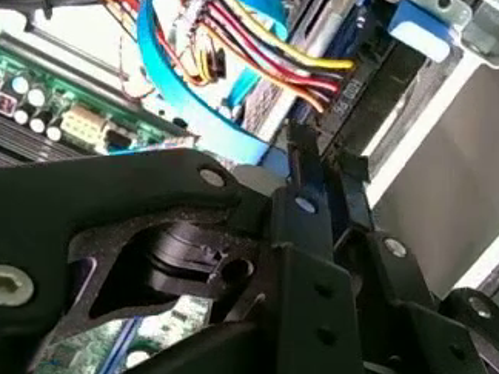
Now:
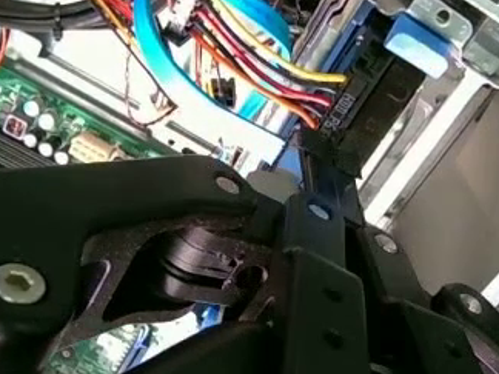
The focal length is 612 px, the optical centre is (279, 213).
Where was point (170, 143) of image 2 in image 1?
[160, 114]
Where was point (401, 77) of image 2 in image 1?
[403, 60]
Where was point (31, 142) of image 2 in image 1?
[22, 118]
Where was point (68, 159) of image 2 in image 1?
[60, 134]
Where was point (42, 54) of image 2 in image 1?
[27, 29]
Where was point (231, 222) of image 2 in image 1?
moved
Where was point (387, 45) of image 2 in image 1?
[391, 31]
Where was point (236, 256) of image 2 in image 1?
moved
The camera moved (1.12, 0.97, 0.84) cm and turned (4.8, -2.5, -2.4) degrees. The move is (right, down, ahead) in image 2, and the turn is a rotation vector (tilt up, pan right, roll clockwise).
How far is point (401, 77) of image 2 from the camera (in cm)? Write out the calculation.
Match in image 1: (403, 60)
Lens distortion: small
Without the rotation = (403, 60) rotated by (-4.8, 2.5, 2.4) degrees = (434, 118)
Parallax in y = 118 - 77 = 41 px
Pixels from centre = 118 - 213 = -95 px
Depth = (focal length · move down - pixels from centre · move ahead) / parallax = (612 · 0.97 - (-95) · 0.84) / 41 = (593.64 - (-79.8)) / 41 = 673.44 / 41 = 16.4 cm
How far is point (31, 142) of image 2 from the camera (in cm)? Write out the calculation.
Match in image 1: (22, 118)
Lens distortion: small
Without the rotation = (22, 118) rotated by (-4.8, 2.5, 2.4) degrees = (58, 161)
Parallax in x = 58 - 31 = 27 px
Pixels from centre = 58 - 279 = -221 px
Depth = (focal length · move right - pixels from centre · move ahead) / parallax = (612 · 1.12 - (-221) · 0.84) / 27 = (685.44 - (-185.64)) / 27 = 871.08 / 27 = 32.3 cm
